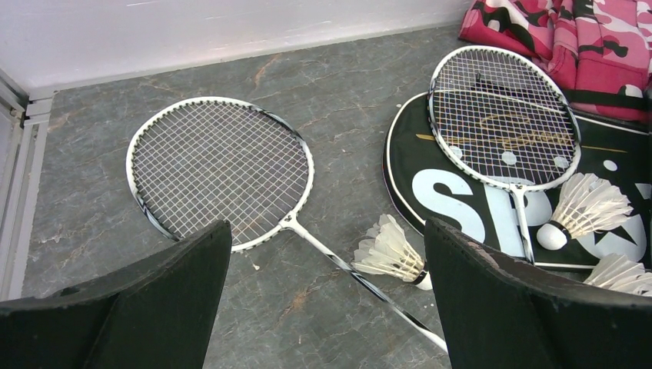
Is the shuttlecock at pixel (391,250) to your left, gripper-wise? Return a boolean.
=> False
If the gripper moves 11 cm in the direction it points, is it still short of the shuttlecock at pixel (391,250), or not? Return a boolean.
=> False
